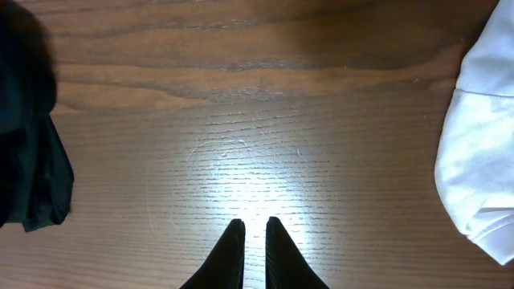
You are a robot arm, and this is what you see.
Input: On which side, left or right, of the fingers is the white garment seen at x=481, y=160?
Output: right
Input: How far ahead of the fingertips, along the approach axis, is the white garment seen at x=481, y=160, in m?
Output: About 0.062 m.
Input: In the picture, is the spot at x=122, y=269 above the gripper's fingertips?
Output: No.
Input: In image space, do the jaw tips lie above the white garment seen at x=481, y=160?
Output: No.
